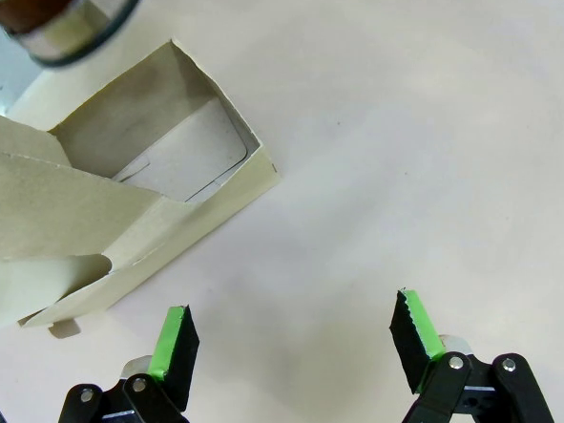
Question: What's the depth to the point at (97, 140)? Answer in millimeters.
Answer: The camera is 206 mm from the point at (97, 140).

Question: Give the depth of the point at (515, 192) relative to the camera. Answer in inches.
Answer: 8.8 in.

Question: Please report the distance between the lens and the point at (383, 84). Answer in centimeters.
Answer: Maybe 24.2 cm.

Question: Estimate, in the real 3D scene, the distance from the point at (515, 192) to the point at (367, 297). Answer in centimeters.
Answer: Roughly 14.1 cm in a straight line.

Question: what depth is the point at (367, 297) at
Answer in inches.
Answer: 9.1 in, roughly.

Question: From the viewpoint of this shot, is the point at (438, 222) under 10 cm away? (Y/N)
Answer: N.

